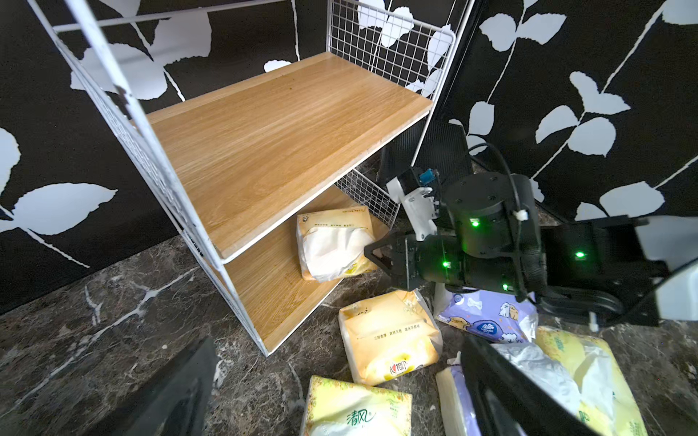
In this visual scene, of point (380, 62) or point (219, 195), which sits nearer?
point (219, 195)

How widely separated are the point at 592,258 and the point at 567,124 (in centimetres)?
51.3

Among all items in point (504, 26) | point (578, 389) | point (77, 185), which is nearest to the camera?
point (578, 389)

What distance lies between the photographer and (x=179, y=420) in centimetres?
7.9

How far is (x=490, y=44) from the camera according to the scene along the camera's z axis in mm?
610

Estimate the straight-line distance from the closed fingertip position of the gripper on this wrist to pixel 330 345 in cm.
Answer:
29.9

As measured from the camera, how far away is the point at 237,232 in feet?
0.57

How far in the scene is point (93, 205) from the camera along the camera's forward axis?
365 millimetres

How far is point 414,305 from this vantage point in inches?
14.29

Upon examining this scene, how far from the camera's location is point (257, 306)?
0.37 meters

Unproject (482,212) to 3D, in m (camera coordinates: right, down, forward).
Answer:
(0.122, 0.000, 0.212)

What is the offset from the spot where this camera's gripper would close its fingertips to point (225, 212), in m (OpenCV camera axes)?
(-0.088, -0.050, 0.089)

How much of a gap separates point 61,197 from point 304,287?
356 millimetres

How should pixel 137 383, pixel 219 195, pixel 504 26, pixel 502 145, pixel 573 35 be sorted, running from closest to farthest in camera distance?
pixel 219 195 < pixel 137 383 < pixel 573 35 < pixel 504 26 < pixel 502 145

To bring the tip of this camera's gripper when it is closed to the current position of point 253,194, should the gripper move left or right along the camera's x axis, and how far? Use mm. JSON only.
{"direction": "left", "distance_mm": 72}

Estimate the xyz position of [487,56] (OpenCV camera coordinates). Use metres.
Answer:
(0.371, -0.372, 0.624)

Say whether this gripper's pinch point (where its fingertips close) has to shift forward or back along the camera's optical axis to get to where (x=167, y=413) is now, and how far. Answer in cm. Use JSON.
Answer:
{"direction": "back", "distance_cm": 2.3}

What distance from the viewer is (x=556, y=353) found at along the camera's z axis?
0.34m

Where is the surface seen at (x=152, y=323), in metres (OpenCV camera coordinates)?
(-0.276, 0.153, 0.356)

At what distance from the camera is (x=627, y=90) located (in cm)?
46.5

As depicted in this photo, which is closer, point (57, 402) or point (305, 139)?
point (305, 139)

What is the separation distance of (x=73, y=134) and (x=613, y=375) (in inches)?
29.20

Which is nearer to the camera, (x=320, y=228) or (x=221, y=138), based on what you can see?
(x=221, y=138)

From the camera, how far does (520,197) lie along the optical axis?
204 millimetres

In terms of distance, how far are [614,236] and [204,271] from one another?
506 mm

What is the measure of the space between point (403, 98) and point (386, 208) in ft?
0.75

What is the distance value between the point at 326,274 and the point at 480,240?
0.21 m
